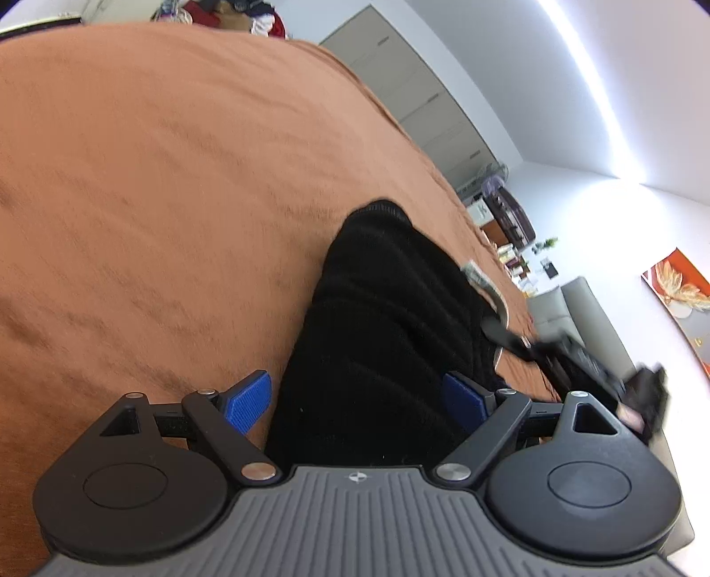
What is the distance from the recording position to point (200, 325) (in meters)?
0.157

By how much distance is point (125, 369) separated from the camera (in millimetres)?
113

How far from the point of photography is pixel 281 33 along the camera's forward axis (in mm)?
2140

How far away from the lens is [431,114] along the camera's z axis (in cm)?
315.1

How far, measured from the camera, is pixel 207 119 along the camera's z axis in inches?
9.59

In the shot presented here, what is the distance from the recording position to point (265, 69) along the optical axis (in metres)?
0.428

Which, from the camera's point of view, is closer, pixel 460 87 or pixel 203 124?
pixel 203 124

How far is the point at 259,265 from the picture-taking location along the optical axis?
0.217 metres

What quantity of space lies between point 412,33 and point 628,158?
7.870 feet

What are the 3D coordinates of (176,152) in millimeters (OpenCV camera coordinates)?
(-130, -101, 196)

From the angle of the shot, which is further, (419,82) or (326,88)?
(419,82)

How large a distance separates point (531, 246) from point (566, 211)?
0.490 m

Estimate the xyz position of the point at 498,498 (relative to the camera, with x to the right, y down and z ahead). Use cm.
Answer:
(2.6, 3.9, 5.1)

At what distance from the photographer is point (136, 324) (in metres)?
0.126

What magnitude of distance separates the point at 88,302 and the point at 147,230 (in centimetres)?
5.8

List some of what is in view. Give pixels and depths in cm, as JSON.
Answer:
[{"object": "grey sofa", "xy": [577, 306], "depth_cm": 171.7}, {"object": "orange bedspread", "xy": [155, 200], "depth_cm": 16.6}]

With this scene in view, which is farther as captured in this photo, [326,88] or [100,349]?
[326,88]

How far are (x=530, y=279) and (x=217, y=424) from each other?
8.469 ft
